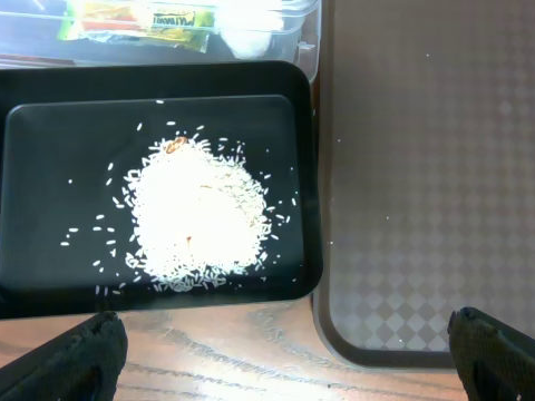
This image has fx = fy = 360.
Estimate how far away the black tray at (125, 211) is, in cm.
28.6
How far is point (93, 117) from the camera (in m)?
0.313
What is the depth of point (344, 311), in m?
0.296
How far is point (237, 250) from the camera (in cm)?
29.9
